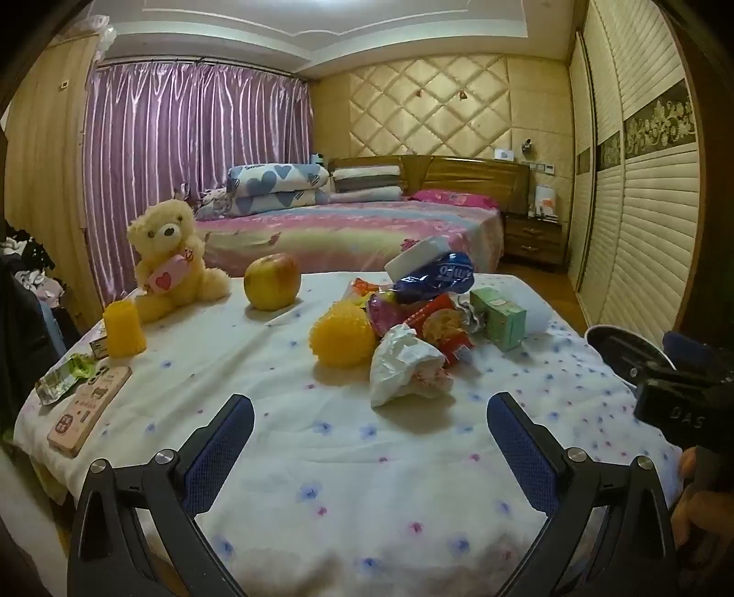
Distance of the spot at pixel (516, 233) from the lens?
213.6cm
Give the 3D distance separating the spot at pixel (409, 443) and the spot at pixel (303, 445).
8.2cm
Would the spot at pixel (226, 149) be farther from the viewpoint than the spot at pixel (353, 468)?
yes
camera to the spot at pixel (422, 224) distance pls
95.6cm
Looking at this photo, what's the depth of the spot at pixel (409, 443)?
20.2cm
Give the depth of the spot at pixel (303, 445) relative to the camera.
20.0cm
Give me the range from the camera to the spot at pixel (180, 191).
185.6cm
